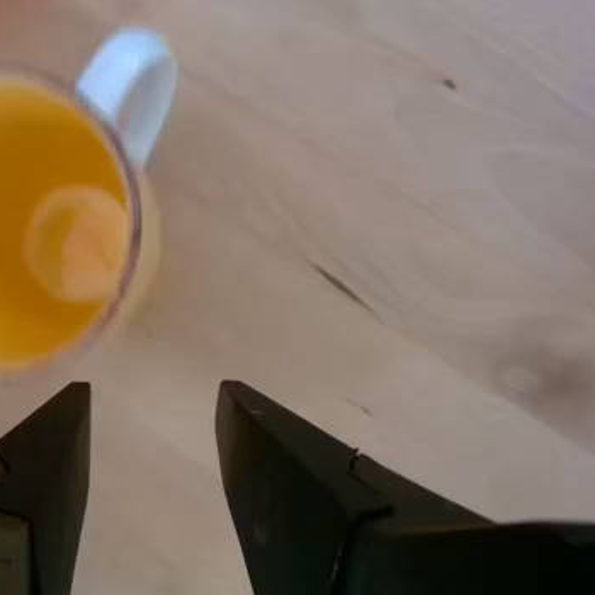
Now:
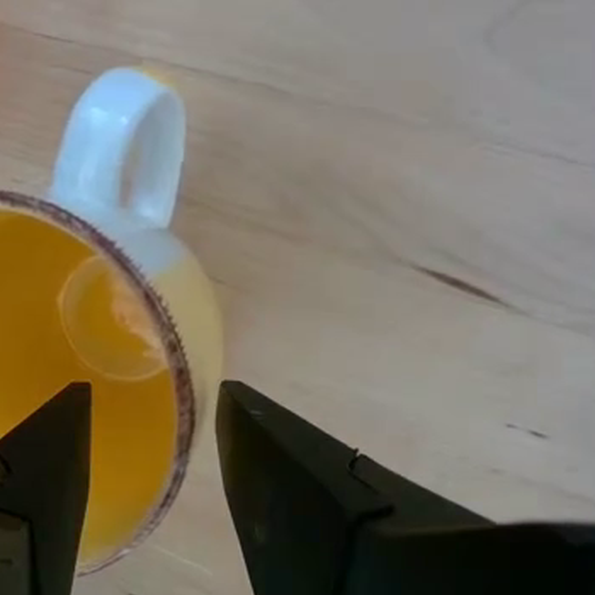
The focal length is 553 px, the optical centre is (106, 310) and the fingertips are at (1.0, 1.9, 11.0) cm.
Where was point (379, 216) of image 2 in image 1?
[290, 214]
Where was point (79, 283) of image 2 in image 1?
[52, 209]
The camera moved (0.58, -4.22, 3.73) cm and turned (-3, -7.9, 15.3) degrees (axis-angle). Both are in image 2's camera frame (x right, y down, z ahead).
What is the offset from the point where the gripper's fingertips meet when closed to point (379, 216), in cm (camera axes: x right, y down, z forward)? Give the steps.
Match in image 1: (290, 214)
Lens distortion: small
Corrected for the turn = (290, 214) rotated by (3, 7.9, -15.3) degrees = (343, 119)
Parallax in y = 119 − 216 = -97 px
Pixels from centre = 119 − 310 = -191 px
Depth = (focal length × move down − pixels from centre × move ahead) ÷ parallax = (553 × (-4.22) − (-191) × 3.73) ÷ (-97) = (-2333.66 − (-712.43)) ÷ (-97) = -1621.23 ÷ (-97) = 16.7 cm
Right of the camera = (x − centre x) × depth ÷ focal length = (379 − 106) × 16.7 ÷ 553 = 8.2 cm
Down from the camera = (y − centre y) × depth ÷ focal length = (216 − 310) × 16.7 ÷ 553 = -2.8 cm
Offset = (right, down, depth) − fingertips = (8.2, -2.8, 16.7) − (1.0, 1.9, 11.0) = (7.2, -4.7, 5.7) cm
Between the fingers? no
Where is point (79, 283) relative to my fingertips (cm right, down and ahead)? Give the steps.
Match in image 1: (52, 209)
Lens distortion: small
Corrected for the turn = (52, 209) rotated by (3, 7.9, -15.3) degrees = (99, 188)
Parallax in y = 188 − 283 = -95 px
Pixels from centre = 188 − 310 = -122 px
Depth = (focal length × move down − pixels from centre × move ahead) ÷ parallax = (553 × (-4.22) − (-122) × 3.73) ÷ (-95) = (-2333.66 − (-455.06)) ÷ (-95) = -1878.6 ÷ (-95) = 19.8 cm
Right of the camera = (x − centre x) × depth ÷ focal length = (79 − 106) × 19.8 ÷ 553 = -1.0 cm
Down from the camera = (y − centre y) × depth ÷ focal length = (283 − 310) × 19.8 ÷ 553 = -1.0 cm
Offset = (right, down, depth) − fingertips = (-1.0, -1.0, 19.8) − (1.0, 1.9, 11.0) = (-2.0, -2.9, 8.8) cm
Between the fingers? no
